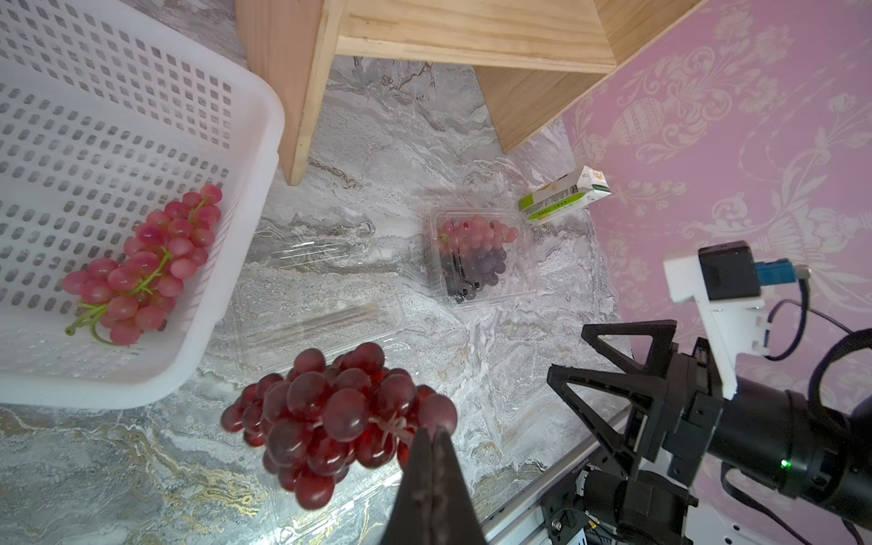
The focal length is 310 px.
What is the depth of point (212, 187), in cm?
30.6
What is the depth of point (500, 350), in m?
0.482
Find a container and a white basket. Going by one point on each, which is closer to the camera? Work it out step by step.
Container: at (486, 269), depth ≈ 44.1 cm
White basket: at (134, 118), depth ≈ 30.2 cm
Compare the depths: 30.2 < 44.1
Answer: white basket
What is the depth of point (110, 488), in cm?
25.5
